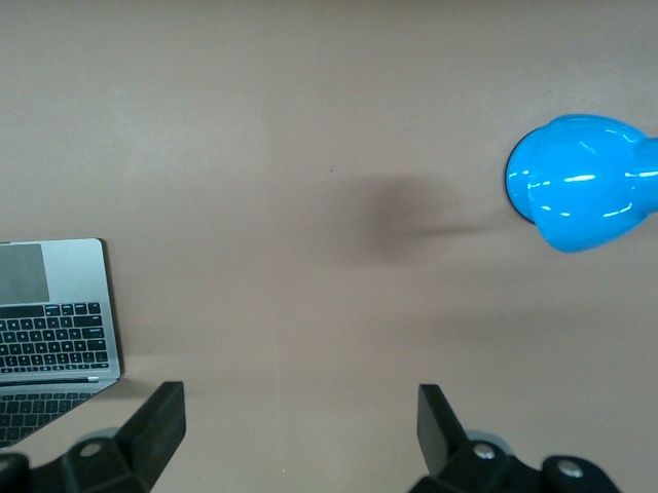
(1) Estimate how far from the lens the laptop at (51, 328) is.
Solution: About 57 centimetres
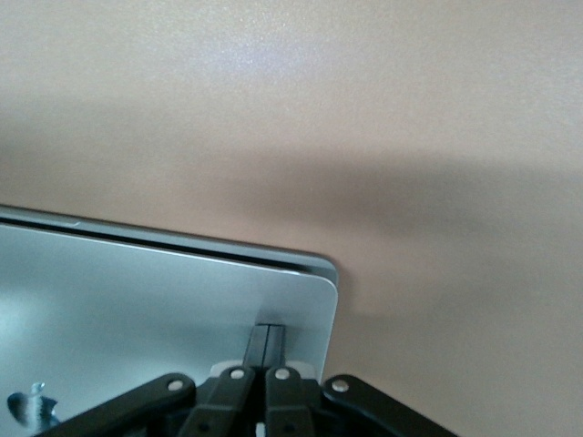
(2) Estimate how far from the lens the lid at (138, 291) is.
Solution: About 17 centimetres
